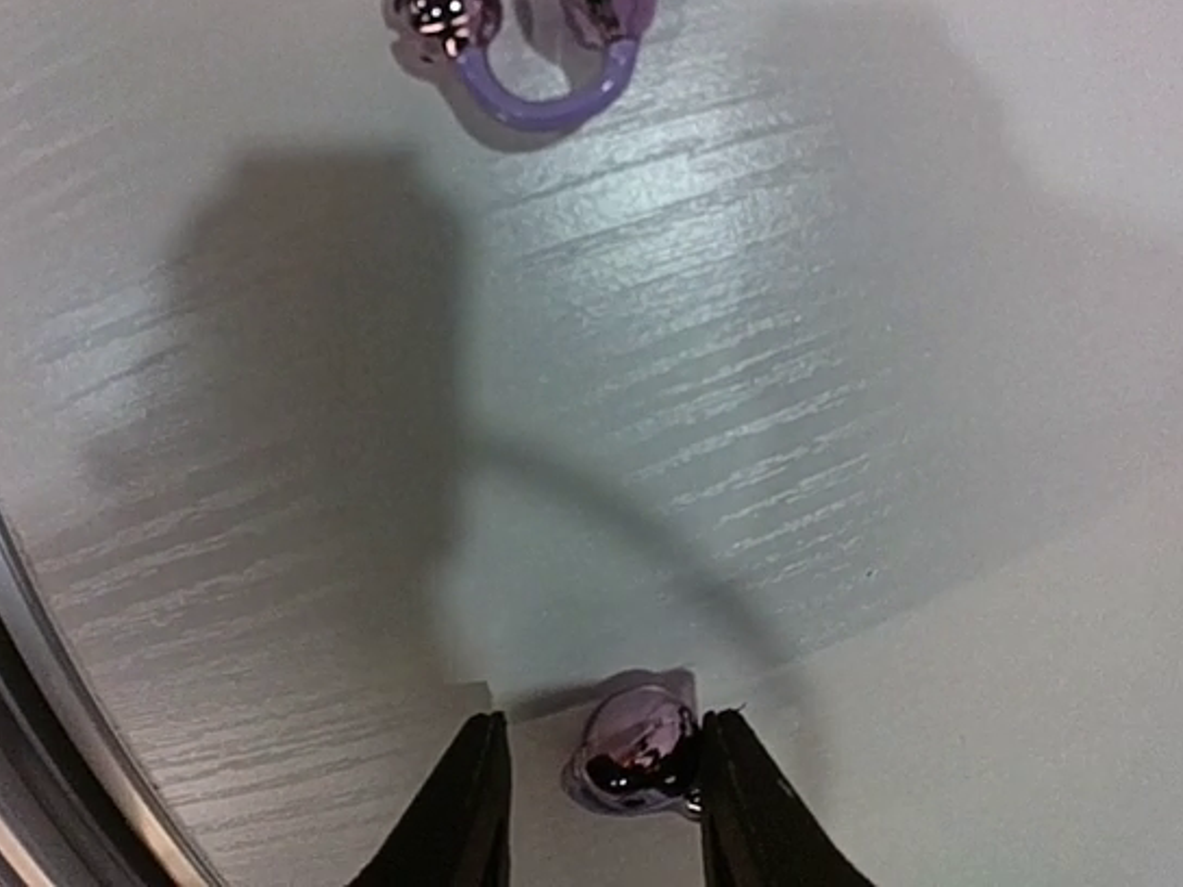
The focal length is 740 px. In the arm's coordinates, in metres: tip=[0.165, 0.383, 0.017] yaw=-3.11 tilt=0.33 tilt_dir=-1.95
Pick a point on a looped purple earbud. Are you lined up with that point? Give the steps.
Looped purple earbud: pixel (444, 5)
Spot straight below the gripper: (601, 737)
Offset right in the picture ≈ -0.016 m
Offset up in the picture ≈ 0.095 m
Picture right, in the arm's axes = (cos(yaw), sin(yaw)) = (cos(-3.11), sin(-3.11)) = (-1.000, -0.032)
Picture up, in the arm's axes = (-sin(yaw), cos(yaw)) = (0.032, -1.000)
Move = offset right × picture right + offset up × picture up = -0.016 × (-1.000, -0.032) + 0.095 × (0.032, -1.000) = (0.019, -0.094) m
Target = tip + move = (0.165, 0.383) + (0.019, -0.094) = (0.184, 0.289) m
Length of the move = √(0.019² + (-0.094)²) = 0.096 m
Lined up (within 0.02 m)? 0.096 ≥ 0.02, so no
